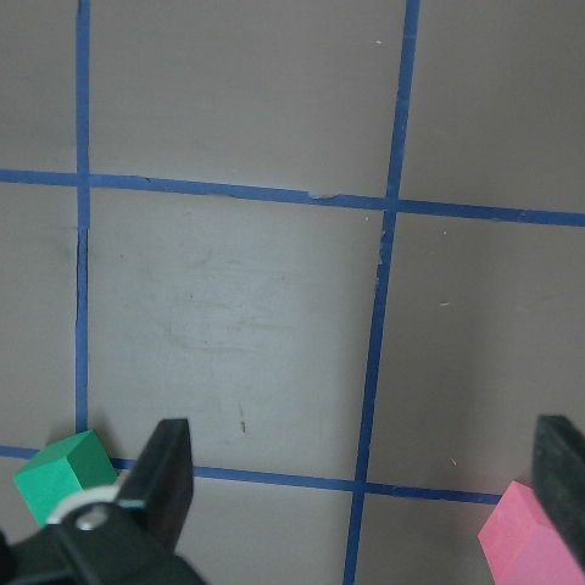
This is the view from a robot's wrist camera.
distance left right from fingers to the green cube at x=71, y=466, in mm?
Left 203 mm.

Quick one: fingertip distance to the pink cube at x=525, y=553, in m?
0.32 m.

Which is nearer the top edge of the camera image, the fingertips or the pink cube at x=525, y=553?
The fingertips.

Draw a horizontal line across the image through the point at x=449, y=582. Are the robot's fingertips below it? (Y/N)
N.

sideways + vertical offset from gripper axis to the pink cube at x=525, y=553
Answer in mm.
Right 130 mm / down 196 mm.

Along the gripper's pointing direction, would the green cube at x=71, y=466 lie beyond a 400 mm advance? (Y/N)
N.

